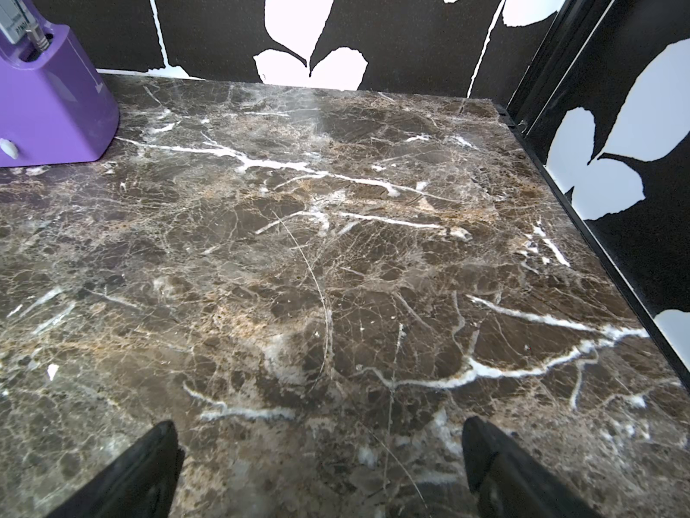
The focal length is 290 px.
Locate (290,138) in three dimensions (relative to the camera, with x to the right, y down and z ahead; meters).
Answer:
(-0.056, -0.112, 0.290)

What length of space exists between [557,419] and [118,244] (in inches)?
11.48

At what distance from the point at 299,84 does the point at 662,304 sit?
0.425 meters

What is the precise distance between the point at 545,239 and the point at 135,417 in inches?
12.11

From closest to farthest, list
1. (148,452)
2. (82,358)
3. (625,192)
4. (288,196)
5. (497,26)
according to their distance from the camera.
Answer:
1. (148,452)
2. (82,358)
3. (288,196)
4. (625,192)
5. (497,26)

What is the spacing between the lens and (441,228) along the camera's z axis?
0.245m

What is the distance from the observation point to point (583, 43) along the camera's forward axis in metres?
0.358

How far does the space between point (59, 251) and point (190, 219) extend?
0.085 m

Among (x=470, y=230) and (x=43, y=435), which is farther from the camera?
(x=470, y=230)

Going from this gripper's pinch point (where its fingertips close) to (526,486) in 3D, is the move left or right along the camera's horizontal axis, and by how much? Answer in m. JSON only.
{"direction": "right", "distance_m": 0.049}

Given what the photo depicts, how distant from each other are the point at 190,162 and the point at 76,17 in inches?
9.33

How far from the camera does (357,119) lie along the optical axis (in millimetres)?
329

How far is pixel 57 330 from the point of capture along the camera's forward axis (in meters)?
0.152

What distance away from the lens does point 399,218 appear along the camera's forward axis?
0.245 meters

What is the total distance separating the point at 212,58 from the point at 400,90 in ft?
0.781

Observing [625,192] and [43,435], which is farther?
[625,192]

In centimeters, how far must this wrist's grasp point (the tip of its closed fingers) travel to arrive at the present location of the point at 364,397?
7.0

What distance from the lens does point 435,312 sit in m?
0.197

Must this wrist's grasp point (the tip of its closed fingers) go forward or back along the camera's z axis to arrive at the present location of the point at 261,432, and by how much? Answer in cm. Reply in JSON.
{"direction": "forward", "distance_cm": 4.7}

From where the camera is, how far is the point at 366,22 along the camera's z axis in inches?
13.25

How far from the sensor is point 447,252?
0.230 m

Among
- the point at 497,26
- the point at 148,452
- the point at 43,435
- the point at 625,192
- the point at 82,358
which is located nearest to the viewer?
the point at 148,452

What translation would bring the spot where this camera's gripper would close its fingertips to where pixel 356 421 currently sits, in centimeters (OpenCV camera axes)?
(1.3, 2.7, 5.8)

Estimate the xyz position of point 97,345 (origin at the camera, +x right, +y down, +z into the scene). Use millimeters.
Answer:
(-140, 46, 151)

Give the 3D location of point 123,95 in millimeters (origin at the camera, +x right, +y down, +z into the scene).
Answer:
(-239, -164, 296)

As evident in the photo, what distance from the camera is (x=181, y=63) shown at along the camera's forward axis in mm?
346

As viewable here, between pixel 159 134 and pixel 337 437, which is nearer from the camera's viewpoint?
pixel 337 437
